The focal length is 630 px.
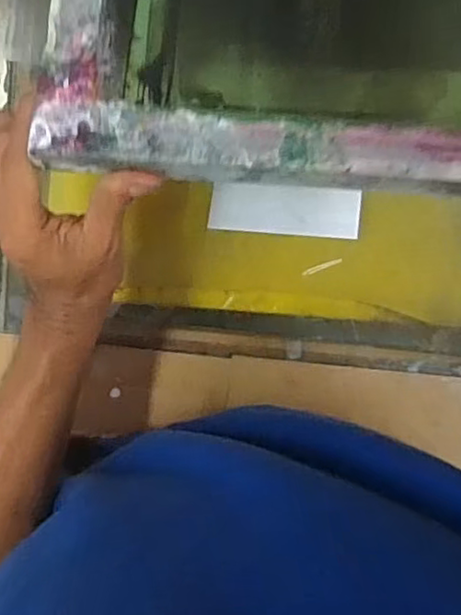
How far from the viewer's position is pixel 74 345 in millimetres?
395

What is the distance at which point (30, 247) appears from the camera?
33.7 centimetres

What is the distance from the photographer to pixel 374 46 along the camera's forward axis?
0.38 m

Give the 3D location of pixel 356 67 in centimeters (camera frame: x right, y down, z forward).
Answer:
(7.6, -14.5, 37.3)

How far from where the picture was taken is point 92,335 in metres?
0.40

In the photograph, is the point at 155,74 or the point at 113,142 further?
the point at 155,74

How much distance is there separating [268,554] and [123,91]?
0.24 m

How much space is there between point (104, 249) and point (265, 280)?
0.25 metres

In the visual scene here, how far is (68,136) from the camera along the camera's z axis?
304 millimetres

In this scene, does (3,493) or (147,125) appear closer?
(147,125)

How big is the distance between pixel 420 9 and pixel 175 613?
0.34m

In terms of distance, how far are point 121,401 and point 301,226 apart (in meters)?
0.21

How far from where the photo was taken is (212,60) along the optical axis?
36.0 centimetres

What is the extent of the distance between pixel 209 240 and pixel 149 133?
251 millimetres

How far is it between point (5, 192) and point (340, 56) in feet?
0.70

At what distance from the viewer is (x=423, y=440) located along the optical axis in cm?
58.0

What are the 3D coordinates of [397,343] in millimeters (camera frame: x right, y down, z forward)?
(134, 23, 567)

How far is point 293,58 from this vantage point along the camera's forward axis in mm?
366

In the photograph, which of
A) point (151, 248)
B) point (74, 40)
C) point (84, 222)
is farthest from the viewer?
point (151, 248)

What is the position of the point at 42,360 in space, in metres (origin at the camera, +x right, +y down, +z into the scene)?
(-0.115, 0.030, 0.386)

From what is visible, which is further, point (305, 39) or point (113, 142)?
point (305, 39)

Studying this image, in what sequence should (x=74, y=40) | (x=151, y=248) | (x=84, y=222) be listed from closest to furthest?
(x=74, y=40) < (x=84, y=222) < (x=151, y=248)

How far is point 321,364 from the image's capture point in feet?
1.83
